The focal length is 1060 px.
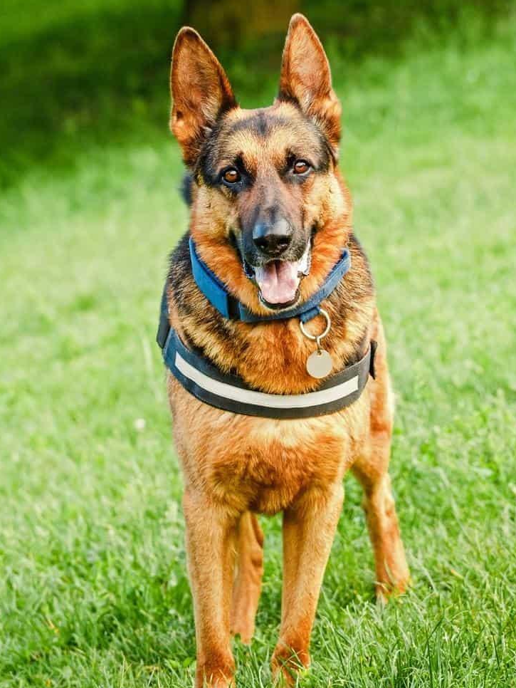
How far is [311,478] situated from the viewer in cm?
351

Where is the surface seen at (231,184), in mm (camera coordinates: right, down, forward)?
(-91, -547, 3656)

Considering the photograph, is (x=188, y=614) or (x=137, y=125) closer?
(x=188, y=614)

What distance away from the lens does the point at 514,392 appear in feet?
17.8

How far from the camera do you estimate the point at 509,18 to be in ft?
48.1

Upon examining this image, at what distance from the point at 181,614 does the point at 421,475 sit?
128 centimetres

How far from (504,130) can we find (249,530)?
8.30 m

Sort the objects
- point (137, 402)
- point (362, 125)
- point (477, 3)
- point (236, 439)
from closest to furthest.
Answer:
point (236, 439), point (137, 402), point (362, 125), point (477, 3)

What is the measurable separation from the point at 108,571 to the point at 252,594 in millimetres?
652

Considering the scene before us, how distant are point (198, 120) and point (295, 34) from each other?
0.47m

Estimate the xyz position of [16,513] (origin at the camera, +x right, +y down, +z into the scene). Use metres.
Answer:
(-1.18, 0.83, 5.17)

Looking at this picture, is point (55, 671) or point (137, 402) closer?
point (55, 671)

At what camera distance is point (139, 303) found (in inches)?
334

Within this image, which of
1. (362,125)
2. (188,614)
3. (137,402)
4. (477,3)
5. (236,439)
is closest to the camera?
(236,439)

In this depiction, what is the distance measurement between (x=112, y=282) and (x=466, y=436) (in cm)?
486

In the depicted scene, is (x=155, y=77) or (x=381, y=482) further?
(x=155, y=77)

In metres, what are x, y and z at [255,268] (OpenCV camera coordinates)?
(-0.01, -0.25, 3.50)

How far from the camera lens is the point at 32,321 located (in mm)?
8828

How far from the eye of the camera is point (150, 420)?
611cm

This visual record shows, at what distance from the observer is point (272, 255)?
11.1ft

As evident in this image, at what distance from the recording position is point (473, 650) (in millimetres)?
3228

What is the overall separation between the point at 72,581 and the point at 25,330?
4.54 metres

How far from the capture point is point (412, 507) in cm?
454
